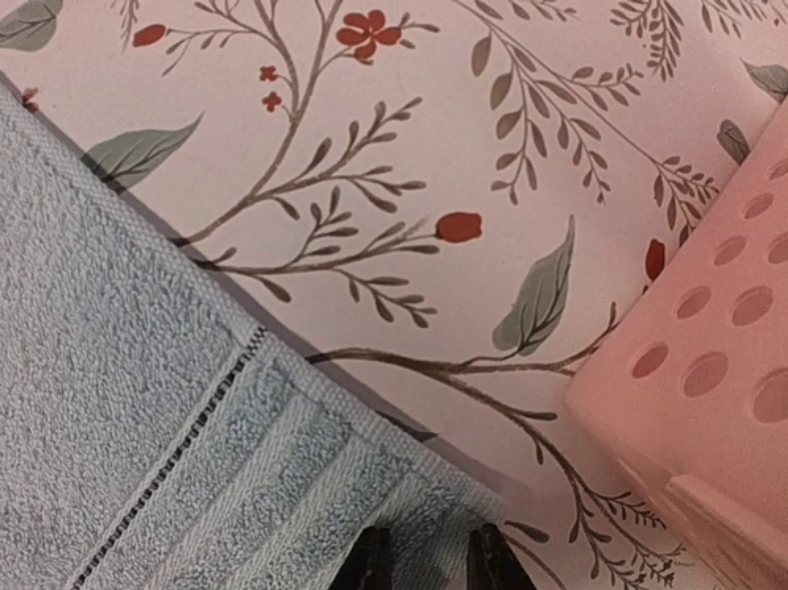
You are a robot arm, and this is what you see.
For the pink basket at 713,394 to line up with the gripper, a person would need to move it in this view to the left.
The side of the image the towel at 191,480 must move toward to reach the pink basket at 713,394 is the right.
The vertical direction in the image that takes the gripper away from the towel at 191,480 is down.
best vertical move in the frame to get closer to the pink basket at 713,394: up
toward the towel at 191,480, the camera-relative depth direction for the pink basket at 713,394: farther
